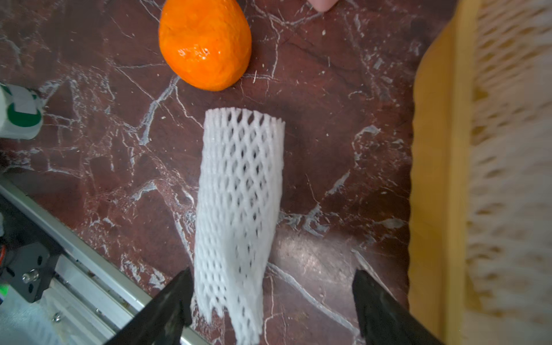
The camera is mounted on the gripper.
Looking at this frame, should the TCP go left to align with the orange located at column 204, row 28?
Yes
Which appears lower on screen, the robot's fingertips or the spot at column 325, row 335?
The spot at column 325, row 335
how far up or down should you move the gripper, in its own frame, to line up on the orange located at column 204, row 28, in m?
0.108 m up
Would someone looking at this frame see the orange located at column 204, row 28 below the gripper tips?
No
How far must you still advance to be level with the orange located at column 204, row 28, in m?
0.081 m
